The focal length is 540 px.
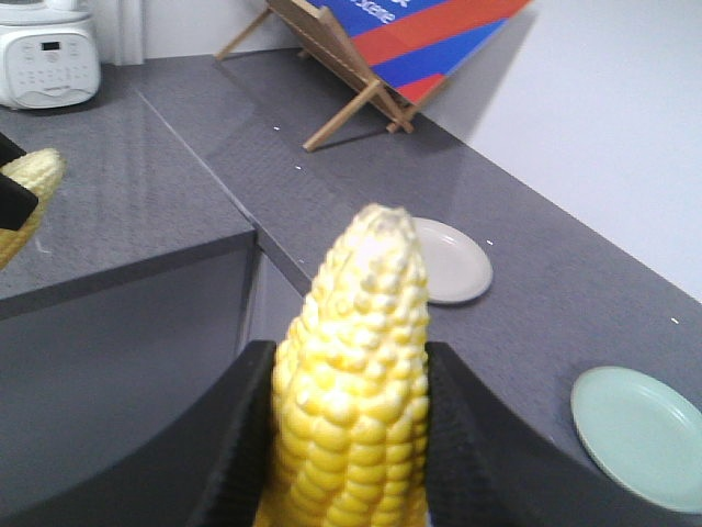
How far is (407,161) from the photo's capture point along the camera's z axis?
1.129 meters

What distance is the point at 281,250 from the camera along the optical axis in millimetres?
847

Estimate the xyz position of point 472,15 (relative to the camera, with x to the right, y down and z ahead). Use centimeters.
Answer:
(22.8, -43.6, 103.3)

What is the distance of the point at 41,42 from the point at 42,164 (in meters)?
0.781

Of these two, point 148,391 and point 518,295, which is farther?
point 148,391

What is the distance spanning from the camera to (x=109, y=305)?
31.83 inches

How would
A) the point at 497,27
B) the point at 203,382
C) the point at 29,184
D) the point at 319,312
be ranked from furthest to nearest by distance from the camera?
the point at 203,382 → the point at 497,27 → the point at 29,184 → the point at 319,312

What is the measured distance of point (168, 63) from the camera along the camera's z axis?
1.257m

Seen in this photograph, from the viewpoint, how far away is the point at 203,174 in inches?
37.53

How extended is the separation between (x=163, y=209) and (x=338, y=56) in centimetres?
47.4

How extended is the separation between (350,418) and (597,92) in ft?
3.465

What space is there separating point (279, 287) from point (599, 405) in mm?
498

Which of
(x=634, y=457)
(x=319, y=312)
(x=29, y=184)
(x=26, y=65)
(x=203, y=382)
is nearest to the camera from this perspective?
(x=319, y=312)

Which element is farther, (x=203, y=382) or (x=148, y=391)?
(x=203, y=382)

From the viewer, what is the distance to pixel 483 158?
3.980 feet

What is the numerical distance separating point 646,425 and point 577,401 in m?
0.098

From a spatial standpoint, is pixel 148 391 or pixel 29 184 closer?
pixel 29 184

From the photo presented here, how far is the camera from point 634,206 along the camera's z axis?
1004 mm

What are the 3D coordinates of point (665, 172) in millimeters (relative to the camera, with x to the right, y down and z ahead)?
(540, -129, 948)

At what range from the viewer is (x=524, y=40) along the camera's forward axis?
108.4 centimetres

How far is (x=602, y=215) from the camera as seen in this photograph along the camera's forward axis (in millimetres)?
1054

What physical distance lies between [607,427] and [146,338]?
70.3 cm

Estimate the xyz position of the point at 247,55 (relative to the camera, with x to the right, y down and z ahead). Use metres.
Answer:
(-0.261, -0.486, 1.384)
